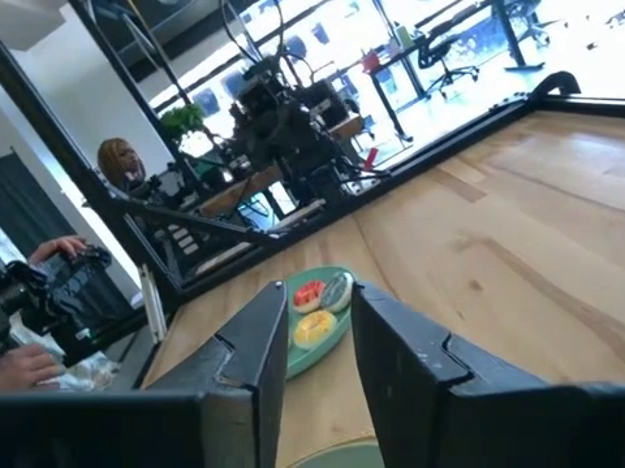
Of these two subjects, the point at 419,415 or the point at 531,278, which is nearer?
the point at 419,415

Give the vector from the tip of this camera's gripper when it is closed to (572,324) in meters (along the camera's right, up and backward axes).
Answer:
(0.181, -0.046, -0.203)

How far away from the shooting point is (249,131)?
58.3 cm

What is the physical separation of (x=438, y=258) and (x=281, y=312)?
0.422 metres

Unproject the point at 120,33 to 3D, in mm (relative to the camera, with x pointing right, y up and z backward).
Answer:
(-1094, 1146, -2339)

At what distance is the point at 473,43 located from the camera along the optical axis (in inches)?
147.20

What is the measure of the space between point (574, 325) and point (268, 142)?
1.368 feet

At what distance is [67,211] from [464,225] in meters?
3.627

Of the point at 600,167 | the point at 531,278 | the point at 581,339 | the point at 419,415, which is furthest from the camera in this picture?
the point at 600,167

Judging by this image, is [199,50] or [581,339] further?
[199,50]

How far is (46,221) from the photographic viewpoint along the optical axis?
10.497ft

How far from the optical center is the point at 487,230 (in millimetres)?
480

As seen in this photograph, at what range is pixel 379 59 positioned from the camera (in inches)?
145.30

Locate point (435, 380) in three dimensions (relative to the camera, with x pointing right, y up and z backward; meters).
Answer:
(0.018, -0.021, -0.063)

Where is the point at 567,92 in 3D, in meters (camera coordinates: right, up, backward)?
(0.395, 0.220, -0.681)

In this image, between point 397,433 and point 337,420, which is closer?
point 397,433

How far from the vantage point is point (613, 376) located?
0.868ft

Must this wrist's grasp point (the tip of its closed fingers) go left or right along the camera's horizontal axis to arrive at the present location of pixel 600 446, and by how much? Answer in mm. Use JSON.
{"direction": "right", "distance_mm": 21}

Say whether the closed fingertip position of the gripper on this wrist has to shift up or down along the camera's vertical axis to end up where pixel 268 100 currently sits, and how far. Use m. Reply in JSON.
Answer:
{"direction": "up", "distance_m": 0.204}

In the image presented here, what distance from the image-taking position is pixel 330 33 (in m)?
3.620

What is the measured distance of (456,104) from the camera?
3.808 meters

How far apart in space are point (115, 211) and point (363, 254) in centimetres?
44.3

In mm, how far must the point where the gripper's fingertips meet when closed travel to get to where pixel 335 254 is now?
528

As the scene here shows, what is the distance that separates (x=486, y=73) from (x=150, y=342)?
3901mm

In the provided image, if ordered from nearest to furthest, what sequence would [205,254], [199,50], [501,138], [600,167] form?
[600,167] → [501,138] → [205,254] → [199,50]

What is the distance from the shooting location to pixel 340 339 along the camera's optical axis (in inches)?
17.20

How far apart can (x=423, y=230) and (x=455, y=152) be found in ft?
0.818
